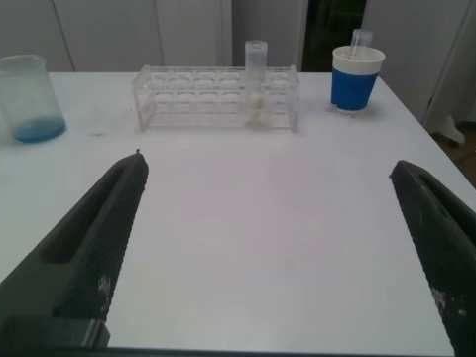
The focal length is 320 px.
Where along the depth axis is the blue-and-white paper cup, counting from the camera?
476 mm

I need the length of the blue-and-white paper cup.
95 mm

How wide does the hand have to open to take the blue-and-white paper cup?
62 mm

